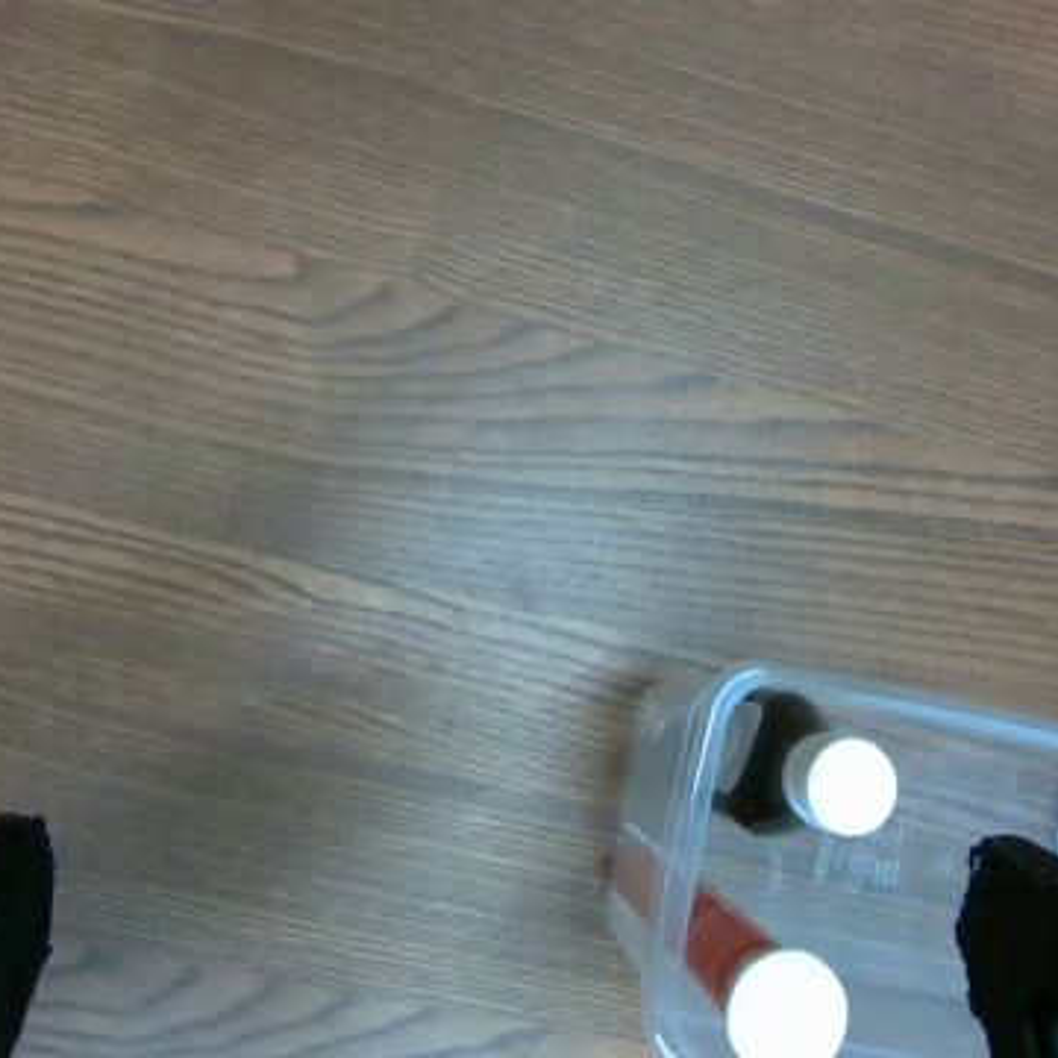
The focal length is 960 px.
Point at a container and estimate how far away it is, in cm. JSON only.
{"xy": [841, 897], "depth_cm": 41.1}
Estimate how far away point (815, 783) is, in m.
0.293
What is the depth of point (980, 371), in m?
0.443
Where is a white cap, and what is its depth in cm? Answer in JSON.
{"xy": [783, 994], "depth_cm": 25.1}
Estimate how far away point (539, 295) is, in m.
0.410
